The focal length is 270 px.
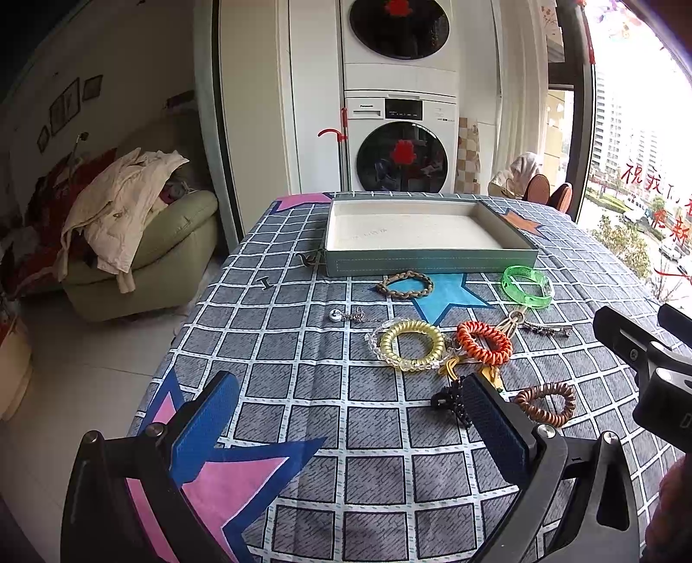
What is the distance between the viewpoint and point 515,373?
0.629 ft

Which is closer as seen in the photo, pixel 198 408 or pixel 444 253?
pixel 198 408

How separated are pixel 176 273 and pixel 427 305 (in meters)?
0.997

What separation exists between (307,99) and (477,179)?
41.41 inches

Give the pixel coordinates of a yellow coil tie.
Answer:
[411, 344]

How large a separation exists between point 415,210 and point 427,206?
2.5cm

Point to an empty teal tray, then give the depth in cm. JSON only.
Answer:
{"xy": [428, 262], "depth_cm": 30.4}

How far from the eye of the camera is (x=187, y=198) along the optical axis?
3.089 feet

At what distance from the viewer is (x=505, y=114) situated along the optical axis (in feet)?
3.146

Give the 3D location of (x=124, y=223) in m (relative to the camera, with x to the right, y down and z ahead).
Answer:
(-0.848, -0.276, 0.716)

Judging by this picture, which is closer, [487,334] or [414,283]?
[487,334]

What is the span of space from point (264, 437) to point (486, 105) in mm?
1814

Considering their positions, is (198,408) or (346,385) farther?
(346,385)

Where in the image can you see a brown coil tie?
[545, 402]

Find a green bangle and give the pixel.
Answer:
(527,286)

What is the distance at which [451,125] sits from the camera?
1.120 metres

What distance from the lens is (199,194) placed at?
3.286 ft

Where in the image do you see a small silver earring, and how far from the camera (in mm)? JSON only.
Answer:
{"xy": [335, 315], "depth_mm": 258}

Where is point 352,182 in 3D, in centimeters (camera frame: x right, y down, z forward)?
(2.0, -60.5, 133.4)

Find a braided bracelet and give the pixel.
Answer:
(404,283)

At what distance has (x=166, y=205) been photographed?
890 millimetres

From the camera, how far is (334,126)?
1167mm

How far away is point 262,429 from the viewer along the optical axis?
16.9 cm
